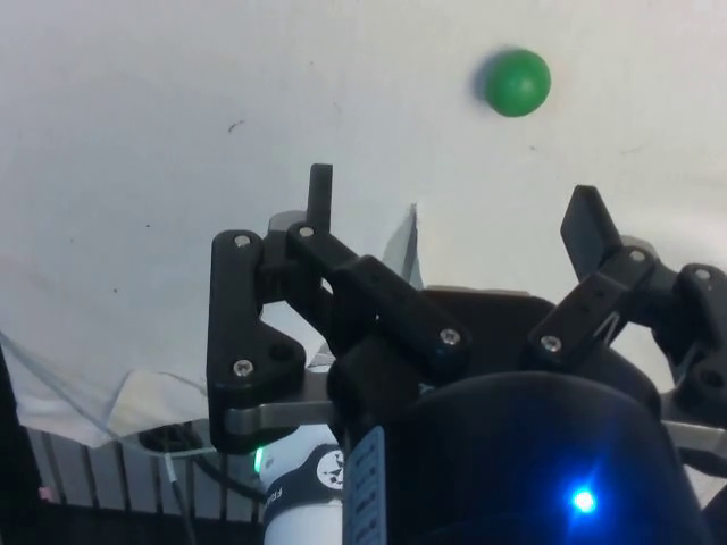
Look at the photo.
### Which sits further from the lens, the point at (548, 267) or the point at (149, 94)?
point at (548, 267)

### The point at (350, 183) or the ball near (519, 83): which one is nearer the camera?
ball near (519, 83)

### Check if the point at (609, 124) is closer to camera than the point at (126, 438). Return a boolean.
true

